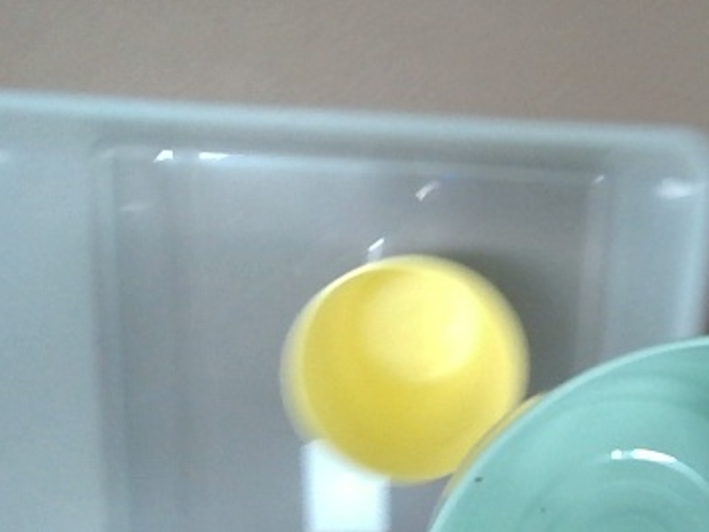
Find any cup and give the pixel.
(x=403, y=362)
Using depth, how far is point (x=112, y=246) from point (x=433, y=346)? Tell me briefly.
144 millimetres
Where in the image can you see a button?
I don't see a button.
